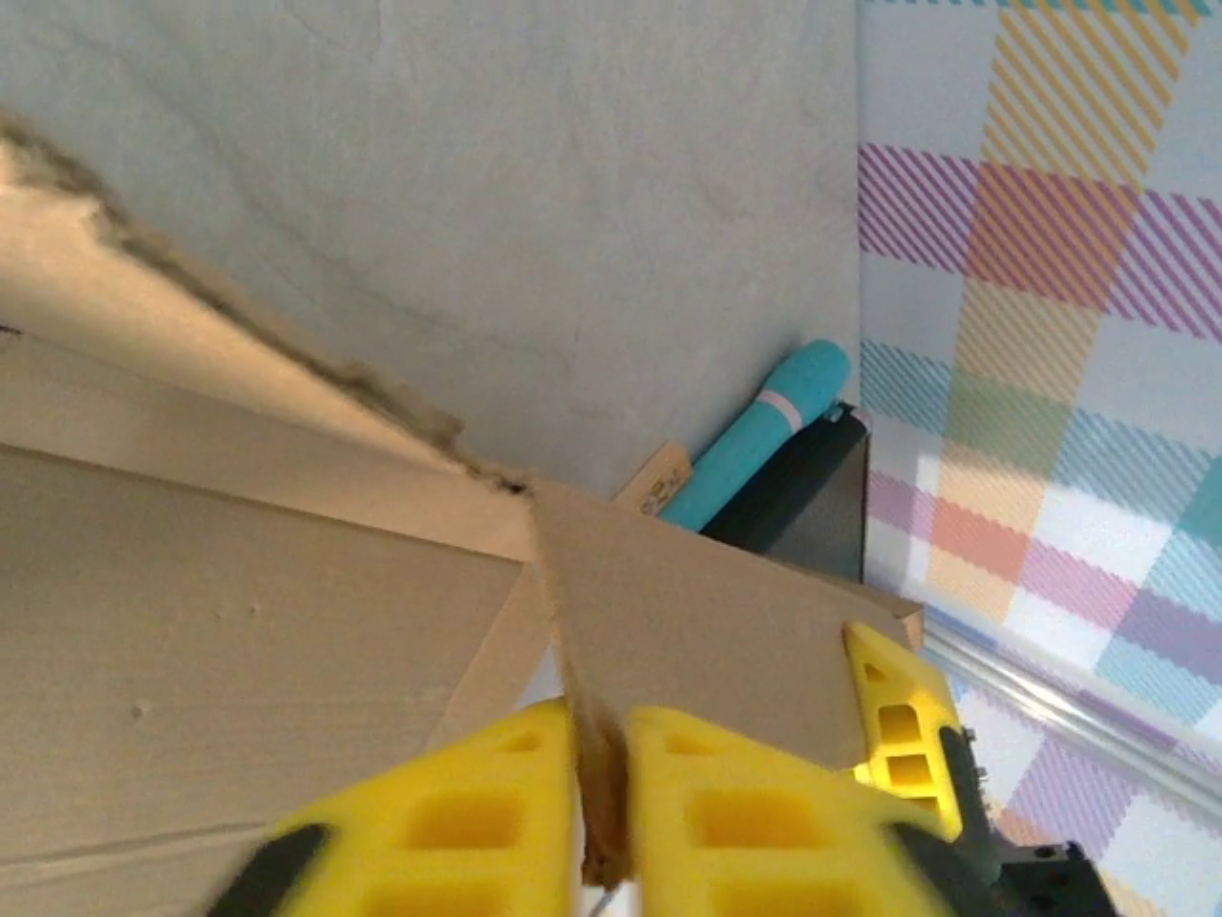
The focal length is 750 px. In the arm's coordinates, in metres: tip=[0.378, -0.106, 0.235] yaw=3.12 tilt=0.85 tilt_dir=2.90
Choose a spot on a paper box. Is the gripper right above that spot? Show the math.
Paper box: at (273, 591)
Going straight down, the gripper lands at: (44, 299)
Offset right in the image ≈ 0.032 m
Offset up in the image ≈ -0.139 m
Image right, in the arm's axes = (cos(yaw), sin(yaw)) = (cos(3.12), sin(3.12)) = (-1.000, 0.022)
Image up, in the arm's axes = (-sin(yaw), cos(yaw)) = (-0.022, -1.000)
Move = offset right × image right + offset up × image up = 0.032 × (-1.000, 0.022) + (-0.139) × (-0.022, -1.000) = (-0.029, 0.140) m
New position = tip + move = (0.378, -0.106) + (-0.029, 0.140) = (0.349, 0.034) m
Length of the move = √((-0.029)² + 0.140²) = 0.143 m
Lined up (within 0.02 m)? 0.143 ≥ 0.02, so no
